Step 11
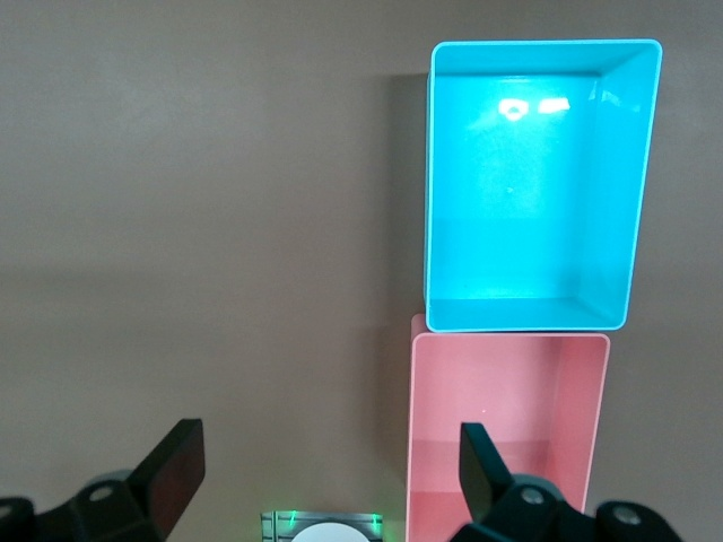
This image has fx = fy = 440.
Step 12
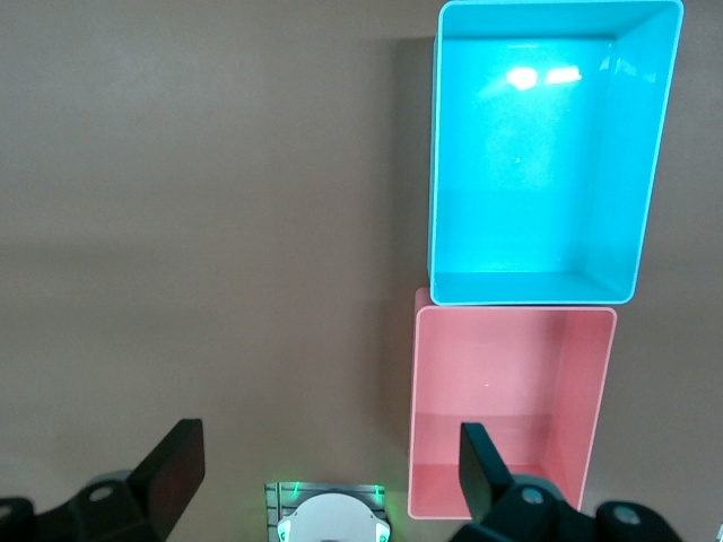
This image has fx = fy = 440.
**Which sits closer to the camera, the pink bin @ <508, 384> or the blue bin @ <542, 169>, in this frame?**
the blue bin

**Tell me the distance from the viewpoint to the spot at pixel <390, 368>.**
65.4 centimetres

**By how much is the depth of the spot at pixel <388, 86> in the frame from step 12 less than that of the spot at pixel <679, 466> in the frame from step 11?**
13.9 centimetres

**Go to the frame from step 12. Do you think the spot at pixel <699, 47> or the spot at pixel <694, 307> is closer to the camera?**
the spot at pixel <699, 47>

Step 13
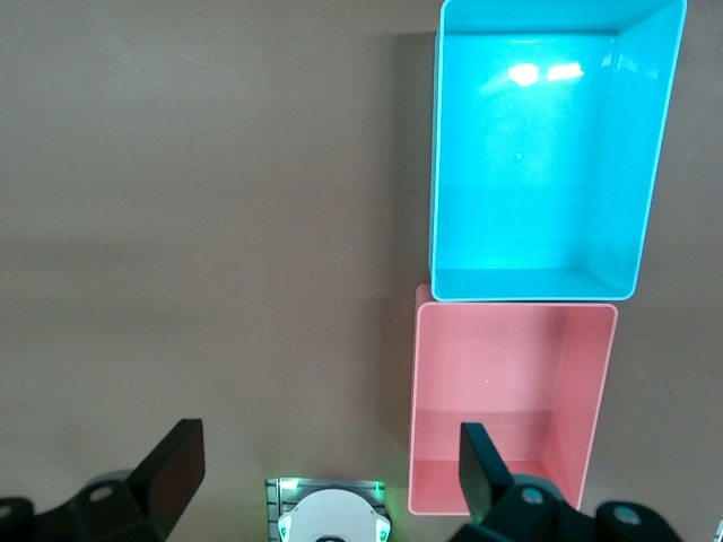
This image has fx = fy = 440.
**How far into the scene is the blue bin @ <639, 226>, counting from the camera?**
49.3 centimetres

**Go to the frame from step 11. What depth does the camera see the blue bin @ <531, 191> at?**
58.5 centimetres

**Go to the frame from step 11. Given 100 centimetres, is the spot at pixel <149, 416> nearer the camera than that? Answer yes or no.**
yes

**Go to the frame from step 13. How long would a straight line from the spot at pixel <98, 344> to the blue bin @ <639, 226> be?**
74.6 centimetres

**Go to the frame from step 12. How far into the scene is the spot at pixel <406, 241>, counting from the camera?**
59.8 centimetres

